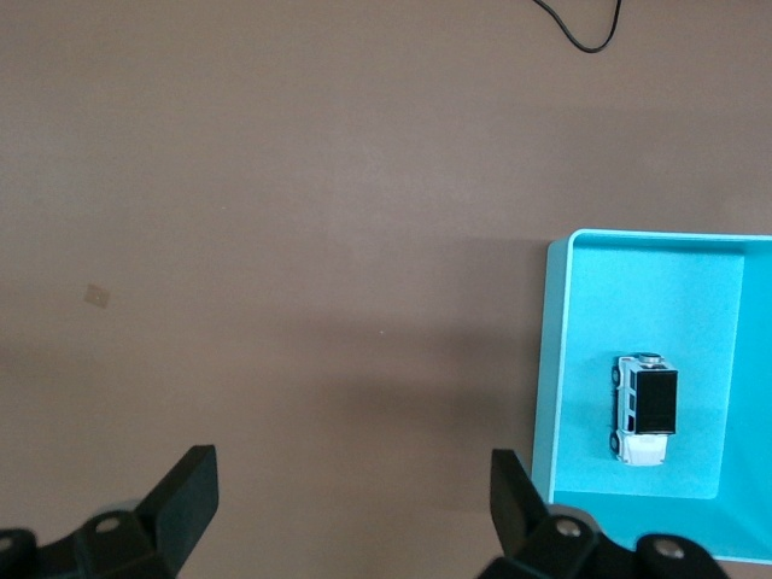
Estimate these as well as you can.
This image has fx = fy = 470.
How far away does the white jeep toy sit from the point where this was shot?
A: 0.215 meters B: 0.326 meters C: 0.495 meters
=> C: 0.495 meters
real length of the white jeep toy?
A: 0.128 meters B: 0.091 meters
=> A: 0.128 meters
